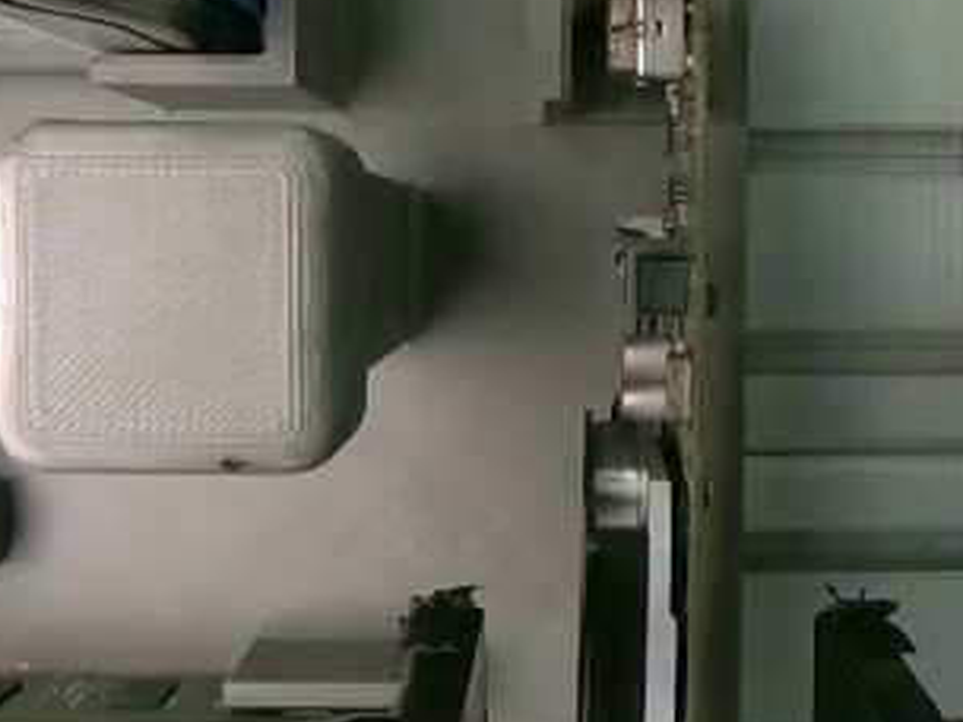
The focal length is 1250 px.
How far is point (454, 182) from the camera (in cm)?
24.0
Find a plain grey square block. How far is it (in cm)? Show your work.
Pixel: (201, 277)
Edge pixels: (207, 125), (207, 470)
Size in pixels = 470 - 125 = 345 px
Real size ≈ 2.8 cm
Distance = focal length * real size / size in pixels = 1250 * 2.8 / 345 = 10.1 cm
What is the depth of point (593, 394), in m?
0.243
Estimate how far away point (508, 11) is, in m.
0.239
